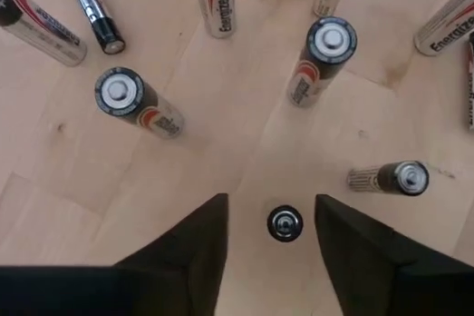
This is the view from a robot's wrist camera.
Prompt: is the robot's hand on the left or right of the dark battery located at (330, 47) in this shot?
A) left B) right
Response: A

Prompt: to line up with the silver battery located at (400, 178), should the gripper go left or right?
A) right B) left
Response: A

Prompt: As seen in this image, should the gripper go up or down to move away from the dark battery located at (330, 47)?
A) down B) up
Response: A

